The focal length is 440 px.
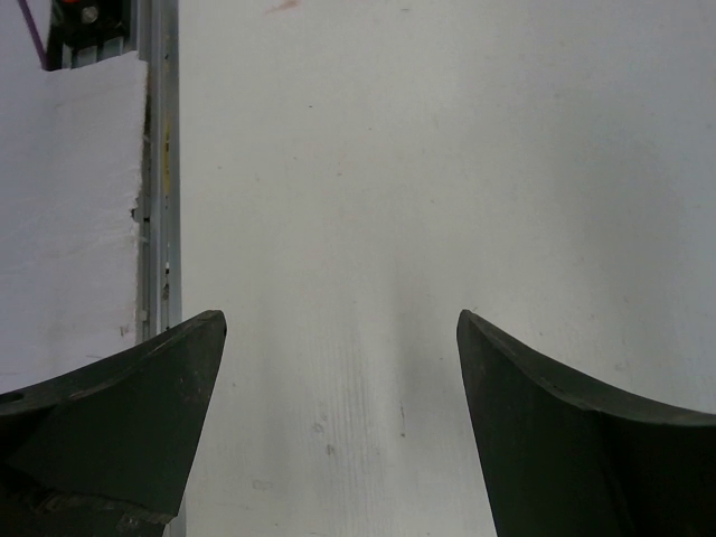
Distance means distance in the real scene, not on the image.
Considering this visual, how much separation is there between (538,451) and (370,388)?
0.661 ft

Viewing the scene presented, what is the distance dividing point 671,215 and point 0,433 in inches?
12.47

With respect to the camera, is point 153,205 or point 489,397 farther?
point 153,205

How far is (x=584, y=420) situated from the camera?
6.9cm

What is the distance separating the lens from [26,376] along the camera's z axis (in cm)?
34.9

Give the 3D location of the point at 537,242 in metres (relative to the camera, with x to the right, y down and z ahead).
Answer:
(0.114, -0.021, 0.277)

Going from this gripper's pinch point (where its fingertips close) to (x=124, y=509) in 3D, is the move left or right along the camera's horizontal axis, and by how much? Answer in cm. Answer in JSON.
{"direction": "left", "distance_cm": 4.1}

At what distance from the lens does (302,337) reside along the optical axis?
301 mm

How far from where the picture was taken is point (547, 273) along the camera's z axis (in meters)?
0.27

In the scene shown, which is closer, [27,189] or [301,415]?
[301,415]

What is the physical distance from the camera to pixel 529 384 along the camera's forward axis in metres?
0.09

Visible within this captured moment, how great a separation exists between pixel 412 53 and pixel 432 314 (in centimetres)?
20.1

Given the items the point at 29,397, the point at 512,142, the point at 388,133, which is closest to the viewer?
the point at 29,397

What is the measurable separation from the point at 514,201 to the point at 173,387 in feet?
0.80

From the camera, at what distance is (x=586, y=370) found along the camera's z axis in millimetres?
253

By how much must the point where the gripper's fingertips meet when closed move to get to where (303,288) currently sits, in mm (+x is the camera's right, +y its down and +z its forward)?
(-32, -7, 160)

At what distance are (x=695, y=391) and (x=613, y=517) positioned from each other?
22.8 cm

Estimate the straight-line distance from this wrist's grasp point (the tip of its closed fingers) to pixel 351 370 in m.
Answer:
0.15

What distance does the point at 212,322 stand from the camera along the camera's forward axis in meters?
0.14

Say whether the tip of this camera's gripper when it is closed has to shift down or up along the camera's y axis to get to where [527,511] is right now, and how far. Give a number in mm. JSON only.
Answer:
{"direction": "down", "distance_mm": 33}

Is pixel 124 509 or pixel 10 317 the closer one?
pixel 124 509

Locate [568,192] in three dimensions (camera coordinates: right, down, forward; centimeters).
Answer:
(13.5, -5.3, 27.9)

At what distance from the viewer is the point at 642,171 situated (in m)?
0.27

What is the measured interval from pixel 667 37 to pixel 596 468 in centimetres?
33.4

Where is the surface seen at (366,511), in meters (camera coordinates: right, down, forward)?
(0.005, 0.144, 0.265)

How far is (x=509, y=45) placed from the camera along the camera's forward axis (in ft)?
1.03

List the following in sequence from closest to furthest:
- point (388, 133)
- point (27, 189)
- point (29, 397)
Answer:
point (29, 397)
point (388, 133)
point (27, 189)
